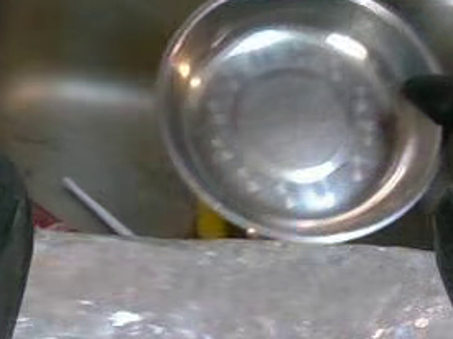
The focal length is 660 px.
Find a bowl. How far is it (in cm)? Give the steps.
Pixel: (292, 130)
Opposite edges: (160, 109), (415, 109)
Size in pixels = 415 - 160 = 255 px
Actual size ≈ 14.1 cm
Distance = focal length · actual size / size in pixels = 660 · 14.1 / 255 = 36.5 cm
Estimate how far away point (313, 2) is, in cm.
36.0
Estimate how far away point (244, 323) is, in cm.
14.8
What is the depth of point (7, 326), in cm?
8.6
